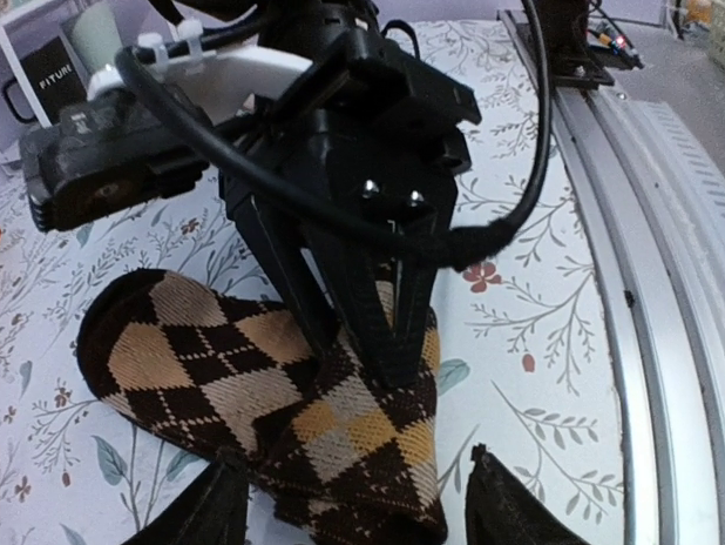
Prompt: Is the point at [656, 342] out past 6.5 cm from the camera?
A. No B. Yes
Response: B. Yes

Prompt: please estimate depth for the point at [352, 409]
A. 4.4 cm B. 11.3 cm C. 2.7 cm D. 7.0 cm
Response: B. 11.3 cm

Prompt: How far is the point at [200, 162] from me, looking through this camera?
A. 10.0 cm B. 6.0 cm
Response: A. 10.0 cm

Prompt: Could you estimate how far the point at [580, 342] is from the camera?
A. 15.1 cm B. 27.5 cm
Response: A. 15.1 cm

Prompt: Which has the larger depth value, the point at [429, 68] or the point at [131, 428]?
A. the point at [131, 428] B. the point at [429, 68]
Response: A. the point at [131, 428]

Prompt: what's the real distance the point at [135, 314] to the point at [656, 342]
A. 49.9 cm B. 11.0 cm C. 5.2 cm D. 23.4 cm
Response: D. 23.4 cm

